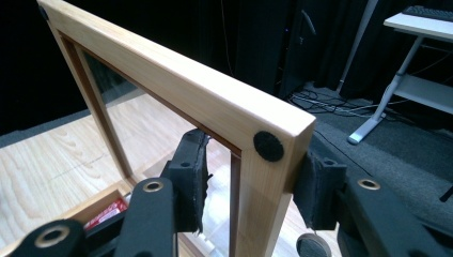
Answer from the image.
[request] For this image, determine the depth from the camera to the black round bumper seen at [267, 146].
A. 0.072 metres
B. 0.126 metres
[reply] A.
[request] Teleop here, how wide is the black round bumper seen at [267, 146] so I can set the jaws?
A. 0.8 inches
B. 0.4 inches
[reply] B.
